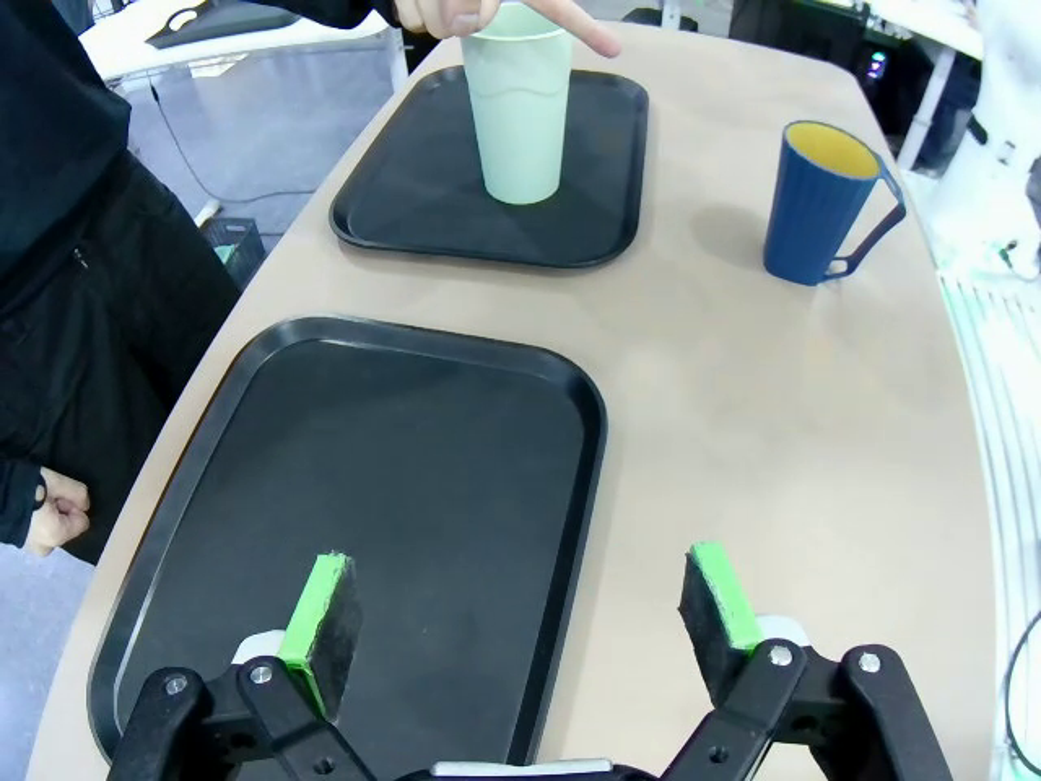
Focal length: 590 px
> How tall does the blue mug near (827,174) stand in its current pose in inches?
I'd say 4.7 inches.
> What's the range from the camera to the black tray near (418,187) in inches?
It's about 20.2 inches away.
